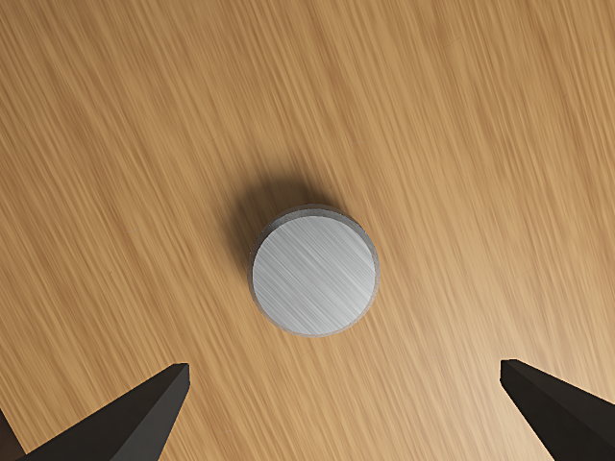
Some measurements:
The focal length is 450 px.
Input: Determine whether the can at [313, 271] is positioned at a distance of less than 10 cm from the camera. (yes/no)
Output: No.
Input: How far do you reckon the spot at [12, 377] is from the can at [313, 271]?
Output: Approx. 24.2 cm.
Input: i need the depth for the spot at [155, 365]
Output: Approx. 32.9 cm.
